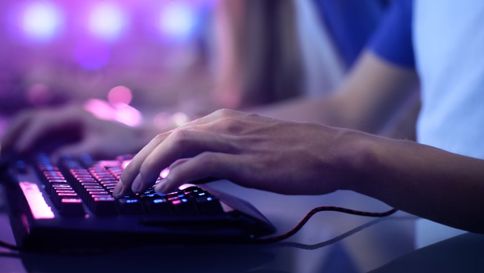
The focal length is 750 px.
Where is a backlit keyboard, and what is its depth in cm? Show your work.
Pixel: (118, 219)
Edge pixels: (8, 197), (272, 226)
Apparent span = √((272 − 8)² + (226 − 197)²) = 266 px
Real span ≈ 23.0 cm
Depth = focal length × real span / apparent span = 750 × 23.0 / 266 = 64.8 cm
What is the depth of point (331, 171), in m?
0.670
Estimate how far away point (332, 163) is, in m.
0.671
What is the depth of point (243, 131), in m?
0.710
